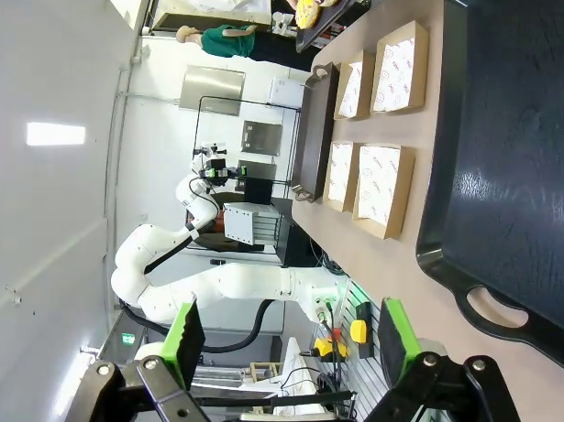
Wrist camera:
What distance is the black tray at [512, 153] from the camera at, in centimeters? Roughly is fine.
Its depth is about 28 cm.
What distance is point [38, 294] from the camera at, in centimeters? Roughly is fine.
Its depth is about 231 cm.
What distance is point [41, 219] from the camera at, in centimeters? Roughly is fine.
Its depth is about 240 cm.
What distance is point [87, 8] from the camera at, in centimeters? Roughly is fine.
Its depth is about 255 cm.
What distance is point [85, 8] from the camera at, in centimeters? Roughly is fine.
Its depth is about 251 cm.
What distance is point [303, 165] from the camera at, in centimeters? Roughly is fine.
Its depth is about 110 cm.
